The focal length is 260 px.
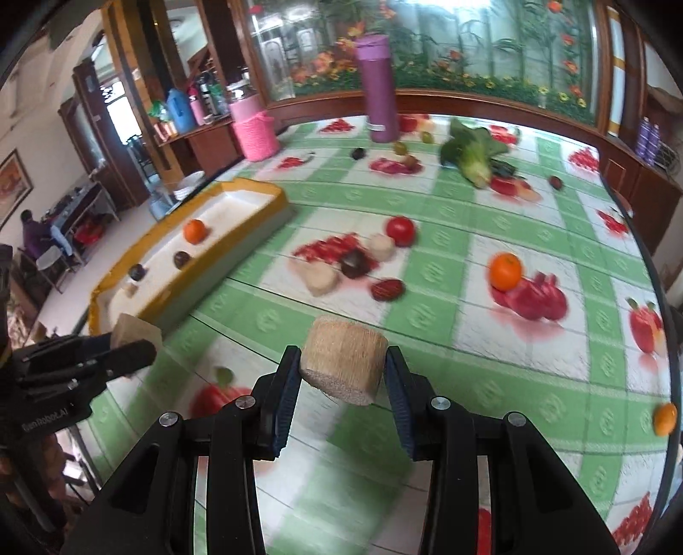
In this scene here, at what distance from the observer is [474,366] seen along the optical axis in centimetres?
17.0

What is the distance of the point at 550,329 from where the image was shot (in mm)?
170

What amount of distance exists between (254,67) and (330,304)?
5.013 feet

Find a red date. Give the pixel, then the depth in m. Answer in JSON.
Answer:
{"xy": [387, 289], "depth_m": 0.213}

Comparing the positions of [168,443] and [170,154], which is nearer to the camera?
[168,443]

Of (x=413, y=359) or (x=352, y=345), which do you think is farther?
(x=413, y=359)

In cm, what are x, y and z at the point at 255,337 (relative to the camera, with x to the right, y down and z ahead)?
(-7.3, 4.6, 22.0)

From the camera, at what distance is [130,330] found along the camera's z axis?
133 mm

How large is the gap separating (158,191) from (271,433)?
8.882 feet

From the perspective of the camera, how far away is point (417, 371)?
7.01 inches

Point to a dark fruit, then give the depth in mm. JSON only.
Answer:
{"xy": [354, 264], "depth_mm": 233}

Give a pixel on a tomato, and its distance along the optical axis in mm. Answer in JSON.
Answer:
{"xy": [400, 231], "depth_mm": 243}

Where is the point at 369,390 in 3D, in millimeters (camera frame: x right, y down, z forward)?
(13, 44, 103)

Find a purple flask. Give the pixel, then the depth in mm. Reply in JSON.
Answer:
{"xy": [379, 90], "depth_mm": 374}

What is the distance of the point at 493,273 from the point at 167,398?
31.6 cm

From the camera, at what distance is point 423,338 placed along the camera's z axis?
0.194 meters

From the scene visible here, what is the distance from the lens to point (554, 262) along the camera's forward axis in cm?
21.1

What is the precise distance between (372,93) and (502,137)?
0.891 feet

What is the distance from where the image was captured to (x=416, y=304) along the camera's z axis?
214 millimetres

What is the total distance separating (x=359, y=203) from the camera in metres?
0.322

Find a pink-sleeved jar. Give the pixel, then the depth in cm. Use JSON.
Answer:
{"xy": [255, 128], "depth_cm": 44.3}

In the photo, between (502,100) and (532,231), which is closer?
(532,231)
